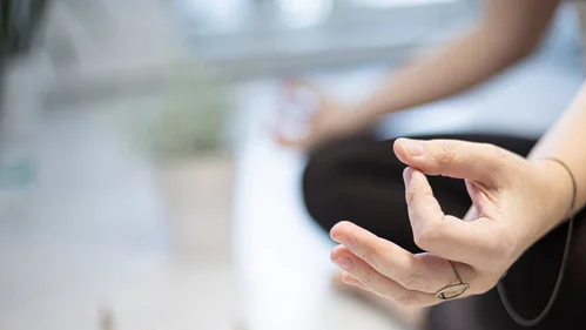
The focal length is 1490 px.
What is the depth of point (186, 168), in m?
2.29
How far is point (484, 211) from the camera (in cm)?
133.8
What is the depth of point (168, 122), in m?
2.31
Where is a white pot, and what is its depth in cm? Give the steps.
Position in the image: (199, 207)
Edges: (190, 159), (207, 261)
Size in the image = sqrt((207 - 190)**2 + (261 - 159)**2) = 103 px
Physical size ~ 16.1 cm
Distance from the camera = focal length * physical size / size in the image = 1490 * 16.1 / 103 = 232.9 cm
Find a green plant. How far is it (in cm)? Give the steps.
Position in the image: (187, 118)
Edges: (147, 147), (226, 89)
Size in the image = sqrt((226 - 147)**2 + (147 - 89)**2) = 98 px
Physical size ~ 15.1 cm
Distance from the camera = focal length * physical size / size in the image = 1490 * 15.1 / 98 = 229.6 cm
